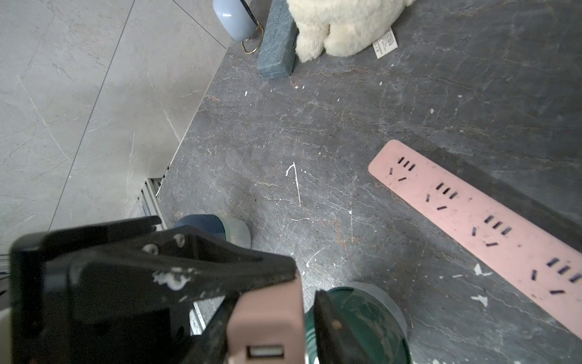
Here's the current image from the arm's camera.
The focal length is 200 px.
Seen from the camera, the spot at pixel <399, 186> lies at a depth of 21.8 cm.
Depth-wise, the spot at pixel <361, 140> exceeds the spot at pixel <425, 211> by 7.3 cm.
The segment joining the spot at pixel <69, 53> and the spot at pixel <361, 140> has a length of 59.6 cm.
